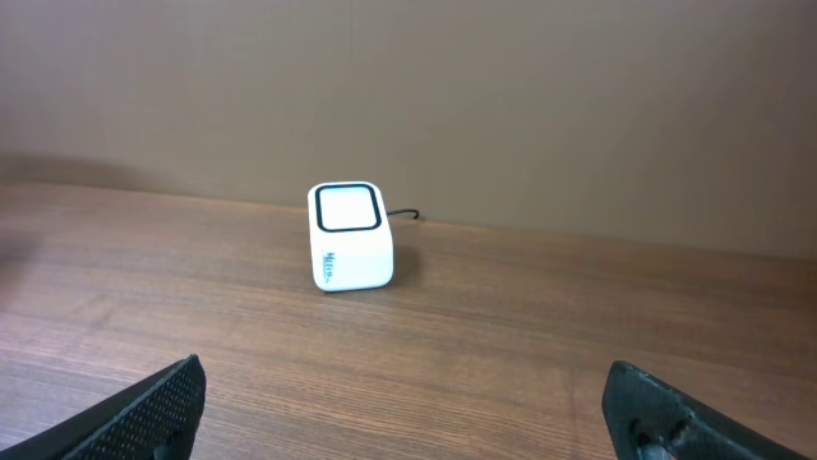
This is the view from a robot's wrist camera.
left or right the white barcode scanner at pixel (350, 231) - Left.
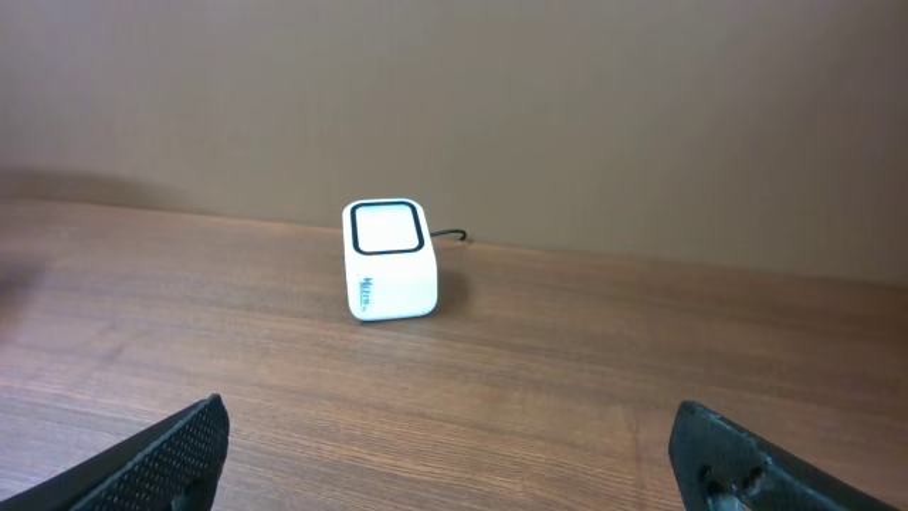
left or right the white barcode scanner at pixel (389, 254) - Left.
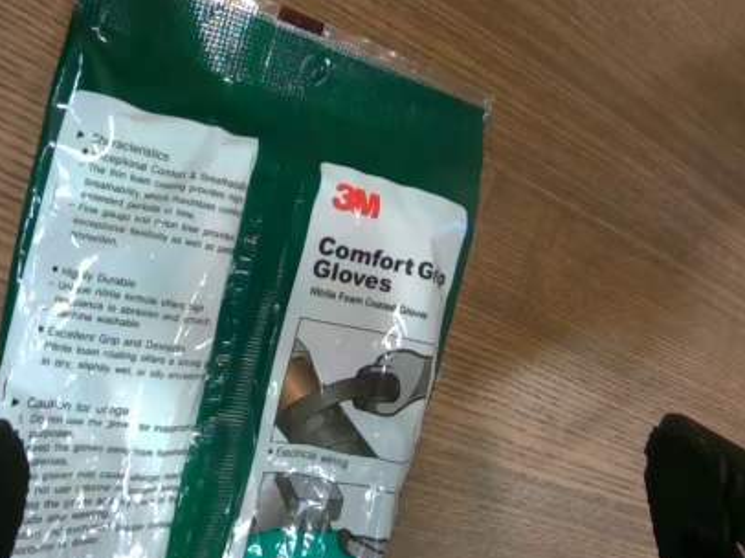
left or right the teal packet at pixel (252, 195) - Left.
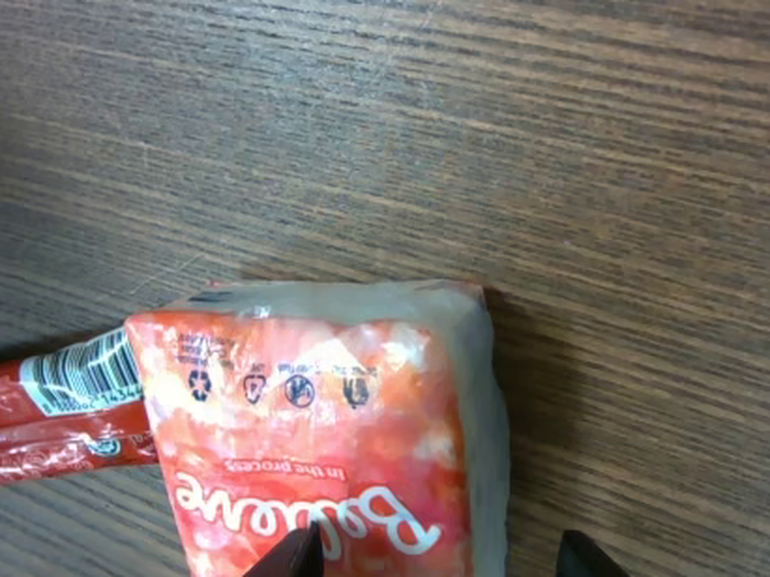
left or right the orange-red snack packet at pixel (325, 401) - Left.
